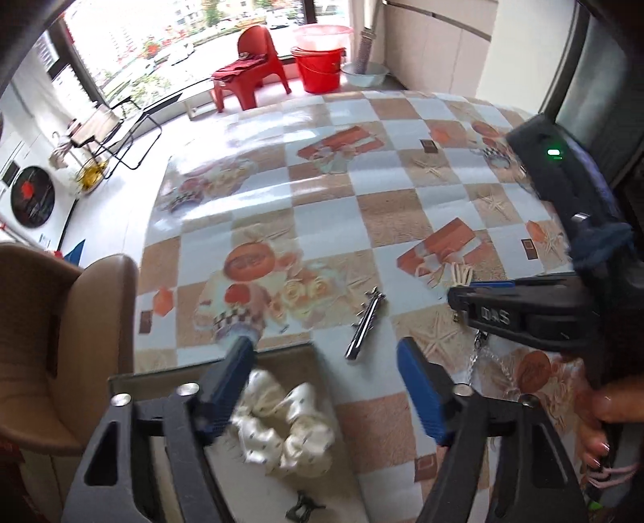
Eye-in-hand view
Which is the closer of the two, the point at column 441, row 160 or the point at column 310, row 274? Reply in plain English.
Closer: the point at column 310, row 274

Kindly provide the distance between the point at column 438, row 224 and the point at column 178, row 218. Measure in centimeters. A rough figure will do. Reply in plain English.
It's about 29 centimeters.

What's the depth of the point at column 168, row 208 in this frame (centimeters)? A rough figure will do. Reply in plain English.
It's about 27 centimeters away.

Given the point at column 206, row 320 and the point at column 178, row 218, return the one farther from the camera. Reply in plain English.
The point at column 178, row 218 is farther.

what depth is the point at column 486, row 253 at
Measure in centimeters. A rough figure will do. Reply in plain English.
21 centimeters or so.

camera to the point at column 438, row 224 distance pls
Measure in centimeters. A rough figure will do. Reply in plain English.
23 centimeters from the camera.

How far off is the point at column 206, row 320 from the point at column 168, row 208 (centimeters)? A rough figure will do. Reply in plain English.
17 centimeters or so.

